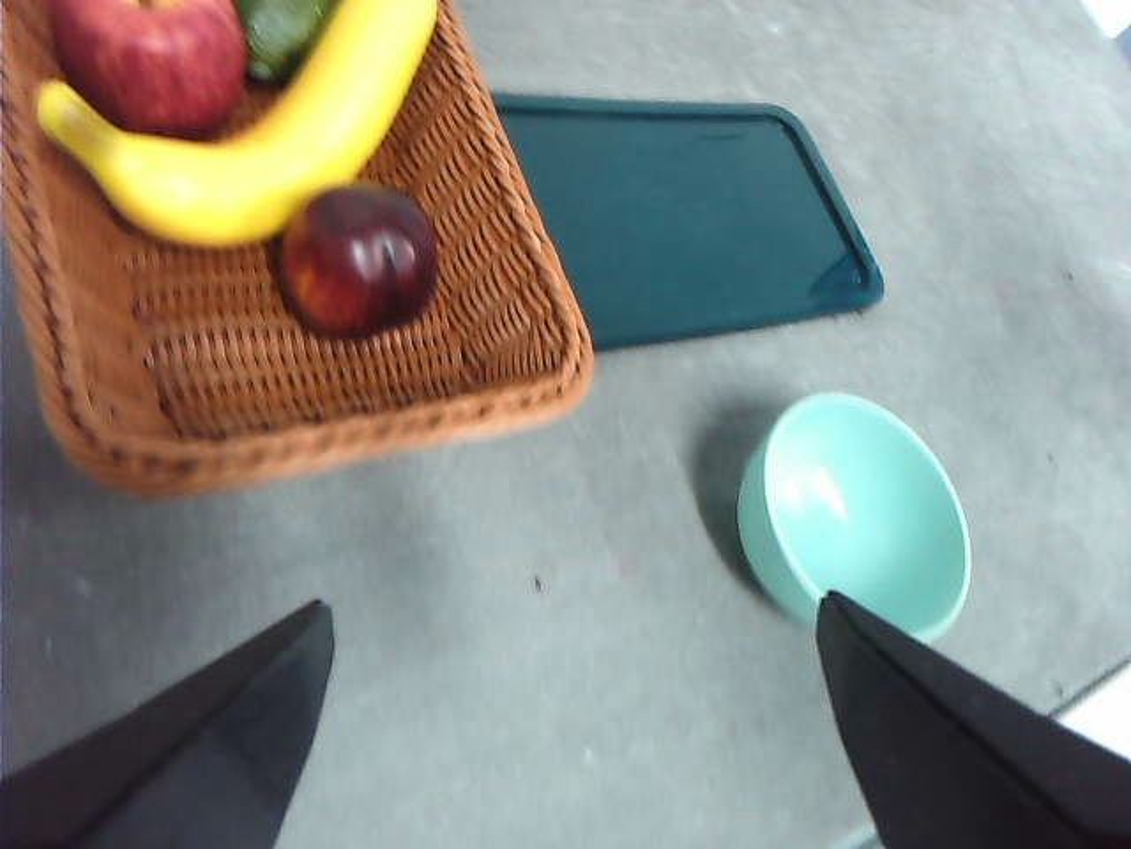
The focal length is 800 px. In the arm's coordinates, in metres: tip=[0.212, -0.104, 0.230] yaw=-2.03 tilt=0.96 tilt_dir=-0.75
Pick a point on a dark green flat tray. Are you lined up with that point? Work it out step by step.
Dark green flat tray: pixel (681, 213)
Spot straight below the gripper: (363, 789)
Gap right in the picture ~ 0.144 m
Gap up in the picture ~ 0.325 m
Picture right, in the arm's axes = (cos(yaw), sin(yaw)) = (cos(-2.03), sin(-2.03)) = (-0.443, -0.896)
Picture up, in the arm's axes = (-sin(yaw), cos(yaw)) = (0.896, -0.443)
Move = gap right * picture right + gap up * picture up = 0.144 * (-0.443, -0.896) + 0.325 * (0.896, -0.443) = (0.227, -0.273) m
Goal = tip + move = (0.212, -0.104) + (0.227, -0.273) = (0.439, -0.377) m
Distance to move = sqrt(0.227**2 + (-0.273)**2) = 0.355 m
Lined up (within 0.02 m)? 0.355 >= 0.02, so no
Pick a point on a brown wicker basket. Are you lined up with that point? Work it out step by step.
Brown wicker basket: pixel (336, 400)
Spot straight below the gripper: (363, 789)
Gap right in the picture ~ -0.035 m
Gap up in the picture ~ 0.149 m
Picture right, in the arm's axes = (cos(yaw), sin(yaw)) = (cos(-2.03), sin(-2.03)) = (-0.443, -0.896)
Picture up, in the arm's axes = (-sin(yaw), cos(yaw)) = (0.896, -0.443)
Move = gap right * picture right + gap up * picture up = -0.035 * (-0.443, -0.896) + 0.149 * (0.896, -0.443) = (0.149, -0.035) m
Goal = tip + move = (0.212, -0.104) + (0.149, -0.035) = (0.361, -0.139) m
Distance to move = sqrt(0.149**2 + (-0.035)**2) = 0.153 m
Lined up (within 0.02 m)? 0.153 >= 0.02, so no
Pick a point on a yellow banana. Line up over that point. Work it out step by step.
Yellow banana: pixel (264, 140)
Spot straight below the gripper: (363, 789)
Gap right in the picture ~ -0.082 m
Gap up in the picture ~ 0.229 m
Picture right, in the arm's axes = (cos(yaw), sin(yaw)) = (cos(-2.03), sin(-2.03)) = (-0.443, -0.896)
Picture up, in the arm's axes = (-sin(yaw), cos(yaw)) = (0.896, -0.443)
Move = gap right * picture right + gap up * picture up = -0.082 * (-0.443, -0.896) + 0.229 * (0.896, -0.443) = (0.242, -0.028) m
Goal = tip + move = (0.212, -0.104) + (0.242, -0.028) = (0.454, -0.132) m
Distance to move = sqrt(0.242**2 + (-0.028)**2) = 0.244 m
Lined up to begin with (within 0.02 m)? 0.244 >= 0.02, so no
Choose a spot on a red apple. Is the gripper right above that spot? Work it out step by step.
Red apple: pixel (152, 57)
Spot straight below the gripper: (363, 789)
Gap right in the picture ~ -0.123 m
Gap up in the picture ~ 0.233 m
Picture right, in the arm's axes = (cos(yaw), sin(yaw)) = (cos(-2.03), sin(-2.03)) = (-0.443, -0.896)
Picture up, in the arm's axes = (-sin(yaw), cos(yaw)) = (0.896, -0.443)
Move = gap right * picture right + gap up * picture up = -0.123 * (-0.443, -0.896) + 0.233 * (0.896, -0.443) = (0.263, 0.007) m
Goal = tip + move = (0.212, -0.104) + (0.263, 0.007) = (0.475, -0.097) m
Distance to move = sqrt(0.263**2 + 0.007**2) = 0.263 m
Lined up (within 0.02 m)? 0.263 >= 0.02, so no
